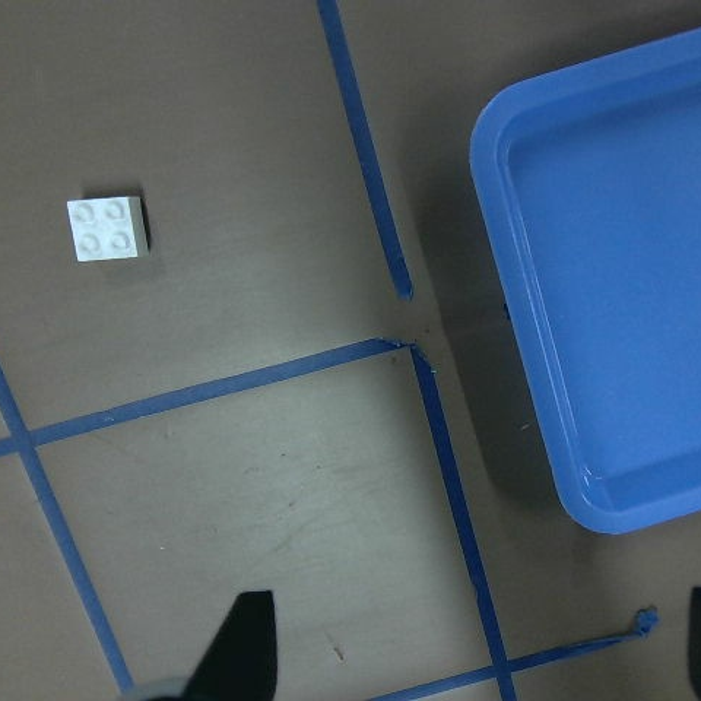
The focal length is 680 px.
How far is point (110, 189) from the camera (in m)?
0.37
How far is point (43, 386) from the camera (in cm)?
39.5
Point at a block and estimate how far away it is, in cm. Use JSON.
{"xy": [105, 225], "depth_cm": 36.9}
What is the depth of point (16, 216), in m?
0.37
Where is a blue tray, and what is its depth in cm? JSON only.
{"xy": [687, 190], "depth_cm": 39.6}
